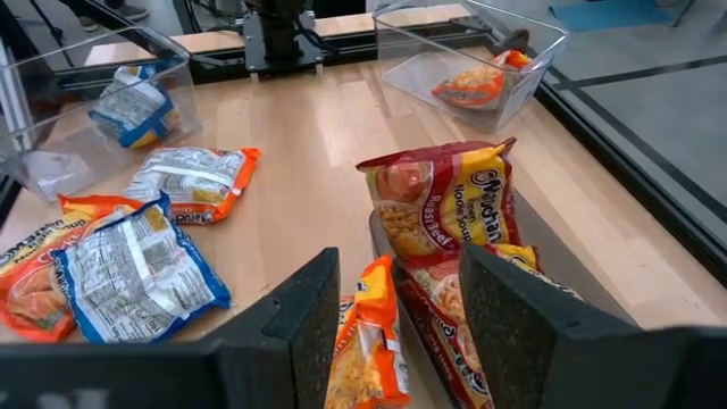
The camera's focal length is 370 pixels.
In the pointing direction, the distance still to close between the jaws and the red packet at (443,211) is 182 mm.
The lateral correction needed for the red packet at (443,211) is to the right.
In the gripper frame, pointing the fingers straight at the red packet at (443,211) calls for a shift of 54 mm right and 56 mm down.
